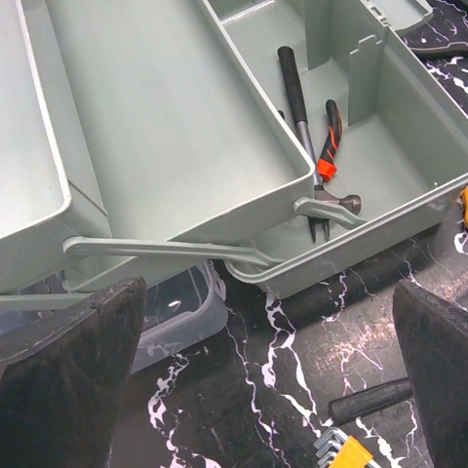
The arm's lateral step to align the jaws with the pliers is 63 millimetres to the right.
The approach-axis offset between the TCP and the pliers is 278 millimetres.
